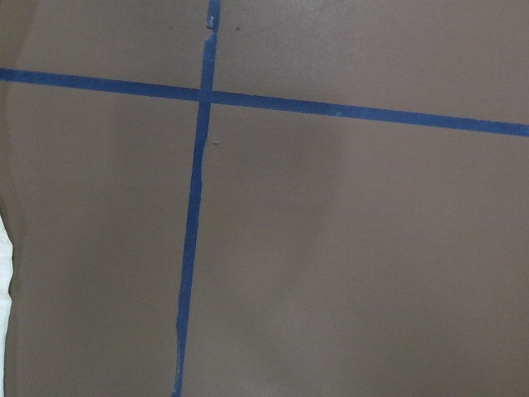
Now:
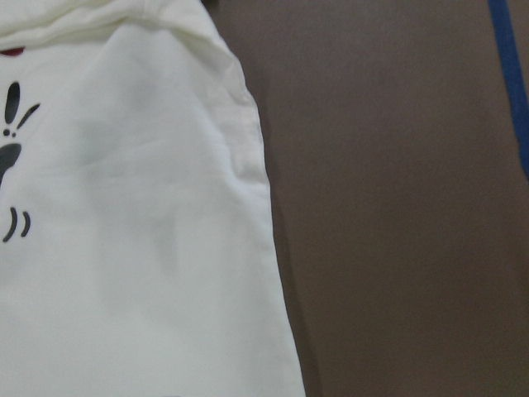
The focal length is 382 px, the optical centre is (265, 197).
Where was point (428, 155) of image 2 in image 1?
[113, 323]
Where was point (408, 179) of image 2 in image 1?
[97, 335]
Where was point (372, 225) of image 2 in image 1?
[68, 358]
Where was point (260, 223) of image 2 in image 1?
out of view
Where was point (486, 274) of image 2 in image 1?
out of view
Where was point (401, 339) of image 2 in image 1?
out of view
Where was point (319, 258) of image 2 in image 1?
[29, 372]
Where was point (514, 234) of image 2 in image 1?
[151, 381]
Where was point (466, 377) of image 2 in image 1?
out of view
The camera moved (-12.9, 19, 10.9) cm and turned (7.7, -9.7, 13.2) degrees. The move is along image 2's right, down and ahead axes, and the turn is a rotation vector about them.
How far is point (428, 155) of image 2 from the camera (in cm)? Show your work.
Match in image 1: (113, 323)
Lens distortion: small
With the camera's turn undone = (113, 323) rotated by (-7.7, 9.7, -13.2) degrees = (215, 400)
Shift in y = 400 - 155 = 245 px
Pixels from centre = 400 - 197 = 203 px
Depth = (focal length * move down - pixels from centre * move ahead) / shift = (382 * 19 - 203 * 10.9) / 245 = (7258 - 2212.7) / 245 = 5045.3 / 245 = 20.6 cm
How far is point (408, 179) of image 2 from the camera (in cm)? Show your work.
Match in image 1: (97, 335)
Lens distortion: small
With the camera's turn undone = (97, 335) rotated by (-7.7, 9.7, -13.2) degrees = (202, 416)
Shift in y = 416 - 179 = 237 px
Pixels from centre = 416 - 197 = 219 px
Depth = (focal length * move down - pixels from centre * move ahead) / shift = (382 * 19 - 219 * 10.9) / 237 = (7258 - 2387.1) / 237 = 4870.9 / 237 = 20.6 cm
